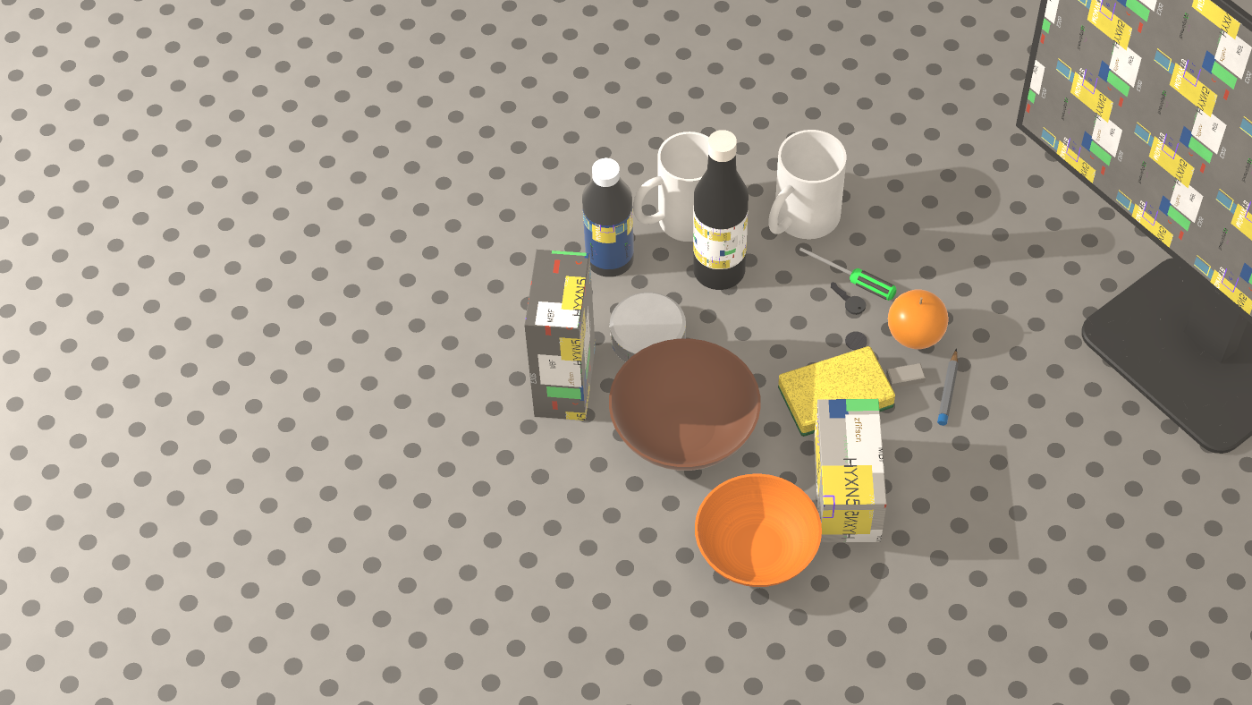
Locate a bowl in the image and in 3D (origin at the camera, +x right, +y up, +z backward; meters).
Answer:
(684, 403), at (0.064, -0.057, -2.373)

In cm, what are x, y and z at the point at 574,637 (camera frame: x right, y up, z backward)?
(-5.3, -29.4, -222.3)

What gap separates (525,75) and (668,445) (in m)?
0.56

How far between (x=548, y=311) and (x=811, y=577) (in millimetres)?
391

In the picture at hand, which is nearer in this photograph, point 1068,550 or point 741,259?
point 1068,550

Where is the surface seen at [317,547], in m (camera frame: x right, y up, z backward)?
(-0.328, -0.207, -2.288)

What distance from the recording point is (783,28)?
268.0 centimetres

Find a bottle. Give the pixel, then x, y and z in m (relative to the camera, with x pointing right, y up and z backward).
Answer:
(608, 220), at (-0.019, 0.146, -2.386)

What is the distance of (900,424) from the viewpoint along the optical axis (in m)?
2.36

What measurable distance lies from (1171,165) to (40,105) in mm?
1347

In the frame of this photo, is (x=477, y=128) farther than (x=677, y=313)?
Yes

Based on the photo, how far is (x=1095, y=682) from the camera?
7.162ft

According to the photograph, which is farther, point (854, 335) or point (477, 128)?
point (477, 128)

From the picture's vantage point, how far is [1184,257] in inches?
90.77

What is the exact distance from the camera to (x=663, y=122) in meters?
2.60

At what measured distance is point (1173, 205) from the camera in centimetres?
226.9

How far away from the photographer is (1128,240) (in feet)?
8.16

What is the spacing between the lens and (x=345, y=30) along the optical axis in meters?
2.69

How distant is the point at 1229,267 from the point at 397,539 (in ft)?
3.02
